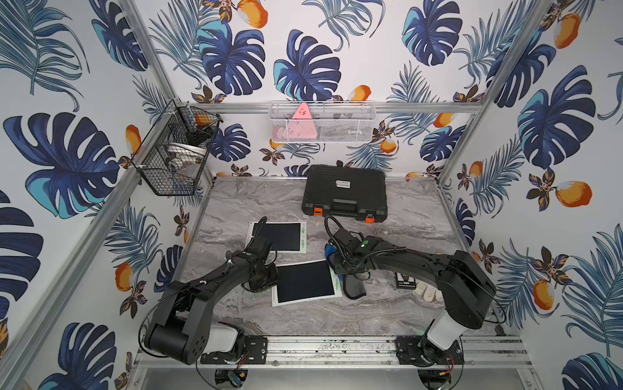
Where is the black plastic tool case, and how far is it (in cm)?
(337, 191), 110.9 cm
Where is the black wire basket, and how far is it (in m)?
(172, 161), 0.847 m
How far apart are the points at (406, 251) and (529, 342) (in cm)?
61.7
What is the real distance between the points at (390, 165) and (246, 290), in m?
0.90
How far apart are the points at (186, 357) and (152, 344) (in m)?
0.07
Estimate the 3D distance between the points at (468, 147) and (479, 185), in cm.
19.6
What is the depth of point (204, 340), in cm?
46.1
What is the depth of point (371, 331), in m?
0.80
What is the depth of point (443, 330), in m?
0.58
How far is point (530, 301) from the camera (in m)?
0.75
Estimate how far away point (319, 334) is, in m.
0.80
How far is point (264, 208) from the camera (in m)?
1.13
